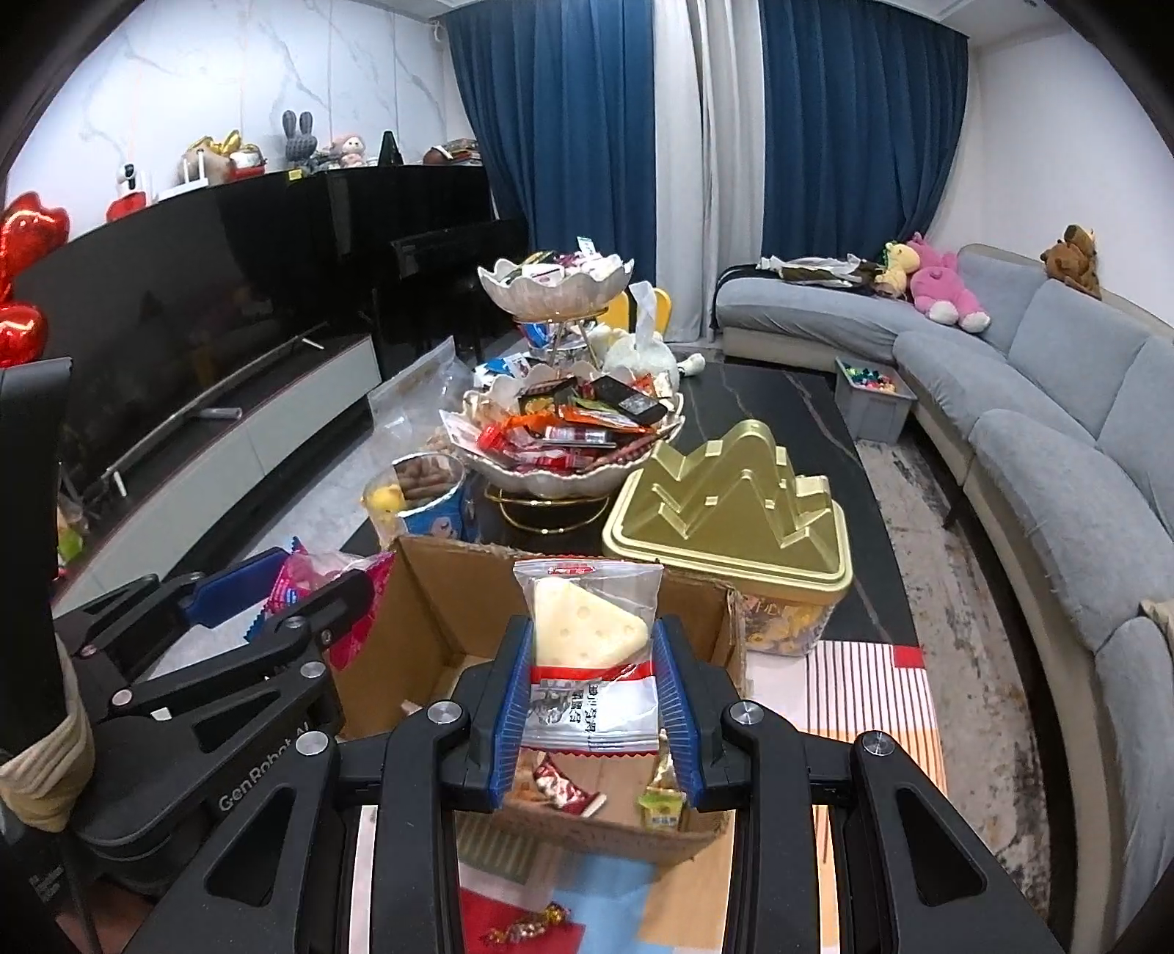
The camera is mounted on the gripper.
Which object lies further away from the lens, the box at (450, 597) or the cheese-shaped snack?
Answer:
The box
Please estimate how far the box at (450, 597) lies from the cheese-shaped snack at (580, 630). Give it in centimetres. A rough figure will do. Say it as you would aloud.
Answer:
Twenty-three centimetres
